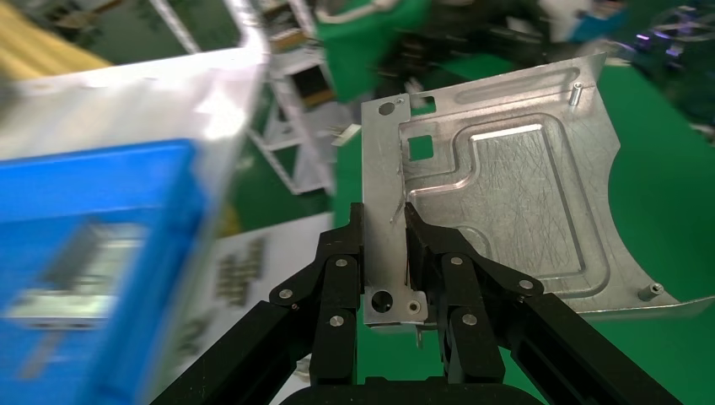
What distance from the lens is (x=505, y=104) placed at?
0.21m

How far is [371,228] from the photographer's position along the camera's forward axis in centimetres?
16.0

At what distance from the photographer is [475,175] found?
197mm

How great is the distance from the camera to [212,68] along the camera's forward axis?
1.976 feet

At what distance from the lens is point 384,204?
16.6 cm

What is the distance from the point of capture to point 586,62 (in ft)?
0.66
